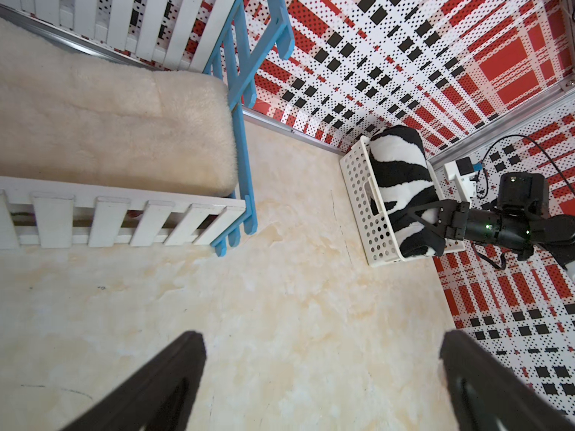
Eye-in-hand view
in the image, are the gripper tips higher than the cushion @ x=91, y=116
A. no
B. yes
A
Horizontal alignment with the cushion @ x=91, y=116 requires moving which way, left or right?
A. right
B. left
B
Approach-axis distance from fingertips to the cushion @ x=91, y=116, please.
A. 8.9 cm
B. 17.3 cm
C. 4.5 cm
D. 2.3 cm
B
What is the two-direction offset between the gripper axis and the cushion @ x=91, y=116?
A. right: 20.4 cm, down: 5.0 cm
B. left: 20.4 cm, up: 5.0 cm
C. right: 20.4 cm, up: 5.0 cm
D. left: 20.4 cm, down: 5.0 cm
B
